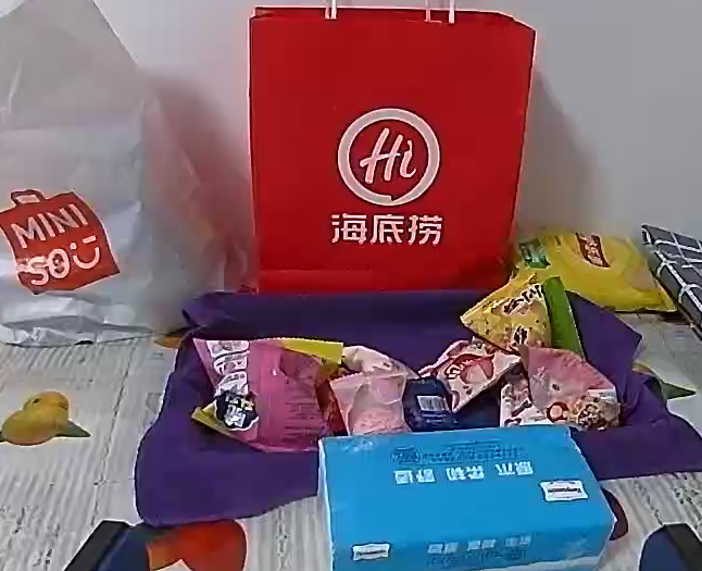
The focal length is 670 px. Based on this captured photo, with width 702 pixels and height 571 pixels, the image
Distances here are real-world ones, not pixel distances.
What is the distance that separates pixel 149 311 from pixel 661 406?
422mm

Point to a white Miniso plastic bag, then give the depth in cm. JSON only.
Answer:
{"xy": [38, 202], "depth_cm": 48.9}

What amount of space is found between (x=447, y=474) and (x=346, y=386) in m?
0.122

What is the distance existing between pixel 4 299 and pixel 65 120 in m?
0.181

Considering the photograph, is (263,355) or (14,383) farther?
(14,383)

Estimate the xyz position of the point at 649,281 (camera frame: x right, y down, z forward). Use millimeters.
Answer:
(305, -9, 640)

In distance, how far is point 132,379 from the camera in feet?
1.707

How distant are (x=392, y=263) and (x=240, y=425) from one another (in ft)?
0.739

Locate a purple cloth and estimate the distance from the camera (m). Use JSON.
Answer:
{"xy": [212, 463], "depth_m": 0.389}

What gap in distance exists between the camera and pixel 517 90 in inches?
20.48

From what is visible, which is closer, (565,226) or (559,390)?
(559,390)

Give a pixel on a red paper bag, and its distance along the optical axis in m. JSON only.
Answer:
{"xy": [391, 148], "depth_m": 0.545}

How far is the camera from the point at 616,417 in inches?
16.58

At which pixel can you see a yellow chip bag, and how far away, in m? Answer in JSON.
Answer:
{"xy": [587, 262], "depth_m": 0.641}

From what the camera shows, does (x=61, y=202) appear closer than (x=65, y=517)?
No

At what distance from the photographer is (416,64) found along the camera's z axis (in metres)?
0.512

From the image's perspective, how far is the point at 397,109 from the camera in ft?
1.734

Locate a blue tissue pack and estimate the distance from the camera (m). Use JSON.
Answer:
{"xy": [462, 512], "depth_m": 0.328}

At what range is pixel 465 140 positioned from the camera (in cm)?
54.2

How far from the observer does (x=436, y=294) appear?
0.587 m

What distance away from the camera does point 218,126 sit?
0.627m

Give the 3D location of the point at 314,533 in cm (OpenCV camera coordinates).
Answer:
(-2.3, 15.0, 38.6)
